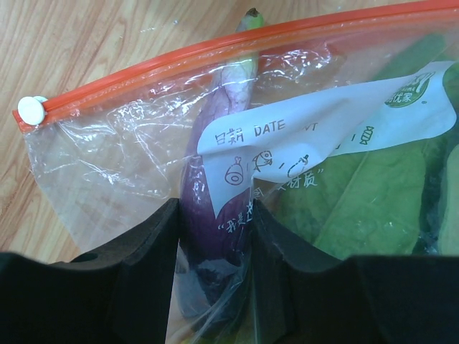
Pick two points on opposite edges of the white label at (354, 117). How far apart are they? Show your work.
Actual span ≈ 12.1 cm
Endpoints: (205, 171), (441, 86)
Span in the image = √((441 - 205)² + (171 - 86)²) = 251 px
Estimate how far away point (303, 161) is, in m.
0.13
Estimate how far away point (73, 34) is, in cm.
15.9
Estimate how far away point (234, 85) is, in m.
0.12
